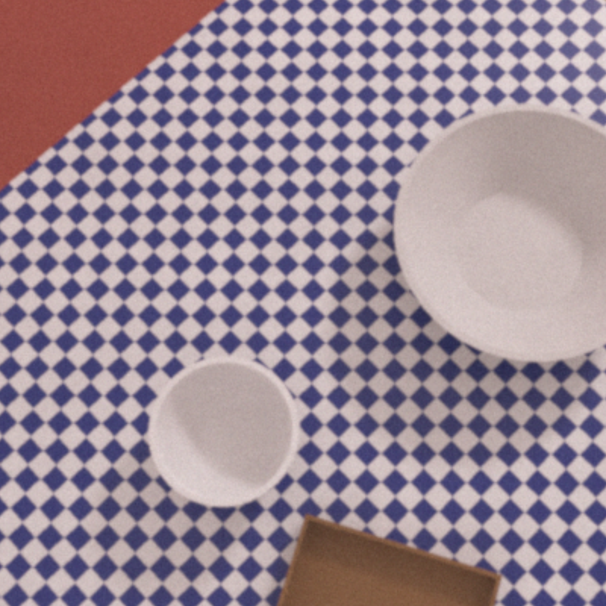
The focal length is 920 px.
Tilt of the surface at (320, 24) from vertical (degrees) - 90 degrees
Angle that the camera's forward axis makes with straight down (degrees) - 16 degrees
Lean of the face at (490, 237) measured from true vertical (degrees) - 90 degrees
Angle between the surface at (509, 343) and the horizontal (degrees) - 49 degrees
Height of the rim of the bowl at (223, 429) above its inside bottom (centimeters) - 4.1 cm
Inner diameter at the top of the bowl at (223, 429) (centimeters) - 7.9 cm
